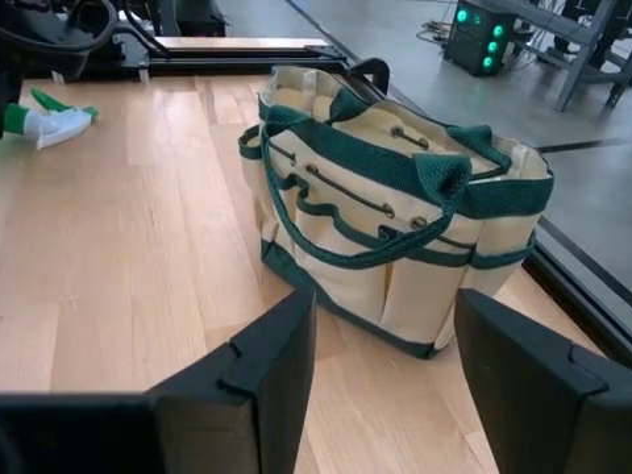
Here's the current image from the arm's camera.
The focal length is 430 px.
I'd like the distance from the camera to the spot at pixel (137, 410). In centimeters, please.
3.6 centimeters.
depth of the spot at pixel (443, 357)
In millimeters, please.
311 millimeters.
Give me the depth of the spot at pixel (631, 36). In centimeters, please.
286.6 centimeters.
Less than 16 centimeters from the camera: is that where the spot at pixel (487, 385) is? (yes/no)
Yes.
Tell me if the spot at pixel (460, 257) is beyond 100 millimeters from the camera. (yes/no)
Yes.
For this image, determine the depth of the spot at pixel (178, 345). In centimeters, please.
30.5 centimeters.
